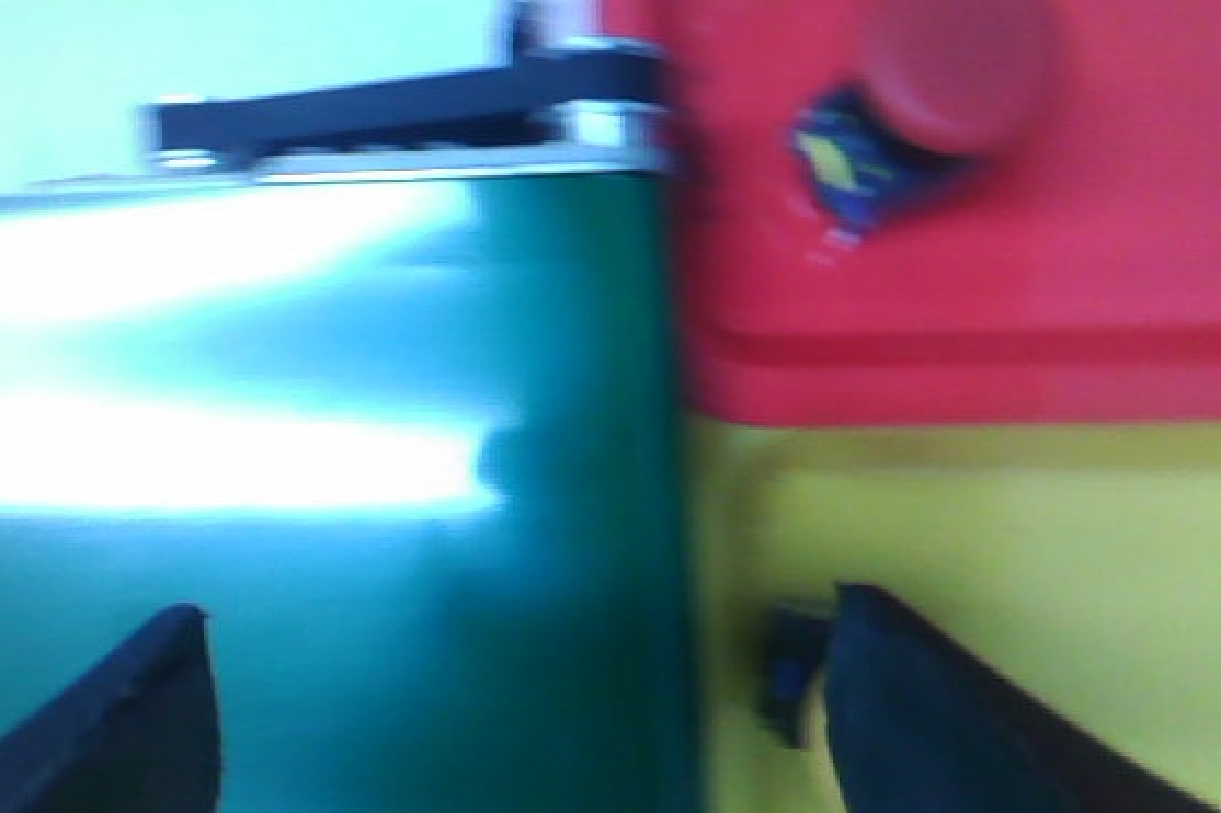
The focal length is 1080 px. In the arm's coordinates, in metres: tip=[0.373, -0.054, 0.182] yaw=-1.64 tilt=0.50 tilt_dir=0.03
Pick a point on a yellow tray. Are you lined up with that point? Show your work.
Yellow tray: pixel (1002, 520)
Spot straight below the gripper: (563, 617)
Error right in the image ~ 0.109 m
Error up in the image ~ 0.018 m
Image right, in the arm's axes = (cos(yaw), sin(yaw)) = (cos(-1.64), sin(-1.64)) = (-0.069, -0.998)
Image up, in the arm's axes = (-sin(yaw), cos(yaw)) = (0.998, -0.069)
Move = error right * image right + error up * image up = 0.109 * (-0.069, -0.998) + 0.018 * (0.998, -0.069) = (0.010, -0.110) m
New position = tip + move = (0.373, -0.054) + (0.010, -0.110) = (0.383, -0.164) m
Distance to move = sqrt(0.010**2 + (-0.110)**2) = 0.110 m
Lined up (within 0.02 m)? 0.110 >= 0.02, so no
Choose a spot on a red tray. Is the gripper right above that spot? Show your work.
Red tray: pixel (1046, 303)
Spot straight below the gripper: (563, 617)
Error right in the image ~ 0.123 m
Error up in the image ~ 0.073 m
Image right, in the arm's axes = (cos(yaw), sin(yaw)) = (cos(-1.64), sin(-1.64)) = (-0.069, -0.998)
Image up, in the arm's axes = (-sin(yaw), cos(yaw)) = (0.998, -0.069)
Move = error right * image right + error up * image up = 0.123 * (-0.069, -0.998) + 0.073 * (0.998, -0.069) = (0.064, -0.128) m
New position = tip + move = (0.373, -0.054) + (0.064, -0.128) = (0.437, -0.182) m
Distance to move = sqrt(0.064**2 + (-0.128)**2) = 0.143 m
Lined up (within 0.02 m)? 0.143 >= 0.02, so no
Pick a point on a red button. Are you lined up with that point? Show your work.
Red button: pixel (926, 79)
Spot straight below the gripper: (563, 617)
Error right in the image ~ 0.071 m
Error up in the image ~ 0.099 m
Image right, in the arm's axes = (cos(yaw), sin(yaw)) = (cos(-1.64), sin(-1.64)) = (-0.069, -0.998)
Image up, in the arm's axes = (-sin(yaw), cos(yaw)) = (0.998, -0.069)
Move = error right * image right + error up * image up = 0.071 * (-0.069, -0.998) + 0.099 * (0.998, -0.069) = (0.094, -0.078) m
New position = tip + move = (0.373, -0.054) + (0.094, -0.078) = (0.467, -0.132) m
Distance to move = sqrt(0.094**2 + (-0.078)**2) = 0.122 m
Lined up (within 0.02 m)? 0.122 >= 0.02, so no
